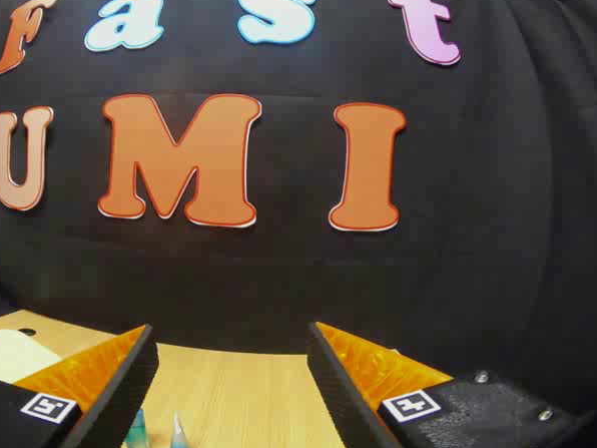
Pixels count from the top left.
camera depth of the spot at pixel x=69, y=137 - 58.0 centimeters.
dist the spot at pixel x=190, y=107 to the spot at pixel x=139, y=172 - 19.4 centimeters.
est. distance the spot at pixel x=422, y=148 to the spot at pixel x=353, y=65 - 26.0 centimeters.
distance camera to the spot at pixel x=353, y=65 - 63.0 centimeters.
depth reading for the spot at pixel x=139, y=172 - 60.9 centimeters.
lens-to-spot at pixel x=422, y=148 distance - 67.5 centimeters.
the spot at pixel x=217, y=279 z distance from camera - 67.2 centimeters.
